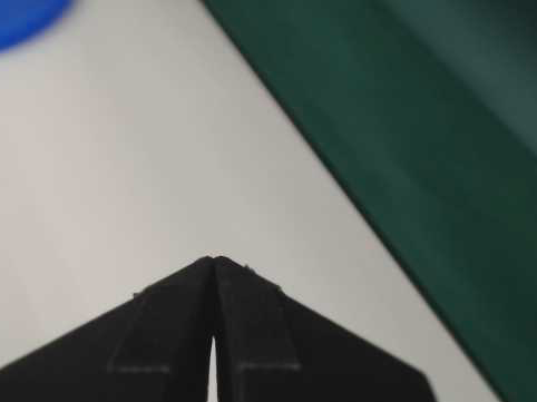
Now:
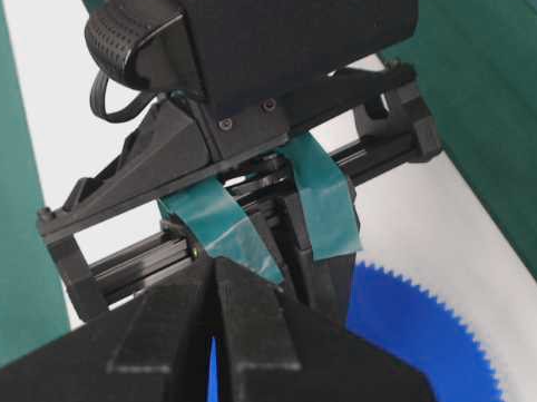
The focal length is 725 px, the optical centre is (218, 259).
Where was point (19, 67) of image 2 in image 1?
out of view
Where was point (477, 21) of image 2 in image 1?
[345, 49]
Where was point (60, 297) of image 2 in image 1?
out of view
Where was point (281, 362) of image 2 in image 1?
on the gripper
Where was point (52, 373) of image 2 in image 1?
on the gripper
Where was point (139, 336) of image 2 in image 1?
on the gripper
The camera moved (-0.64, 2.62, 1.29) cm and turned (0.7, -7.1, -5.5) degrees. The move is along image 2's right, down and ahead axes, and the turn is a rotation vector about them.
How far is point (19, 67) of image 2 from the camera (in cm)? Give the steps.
In image 1: out of view, so can't triangulate
Depth ≈ 50.8 cm
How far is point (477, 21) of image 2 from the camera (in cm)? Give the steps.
In image 1: (345, 49)
Lens distortion: small
Without the rotation = (345, 49) rotated by (-0.7, 7.1, 5.5) degrees = (459, 70)
Parallax in y = 70 - 21 = 49 px
Pixels from centre = 70 - 259 = -189 px
Depth = (focal length · move down - pixels from centre · move ahead) / parallax = (725 · 2.62 - (-189) · 1.29) / 49 = (1899.5 - (-243.81)) / 49 = 2143.31 / 49 = 43.7 cm
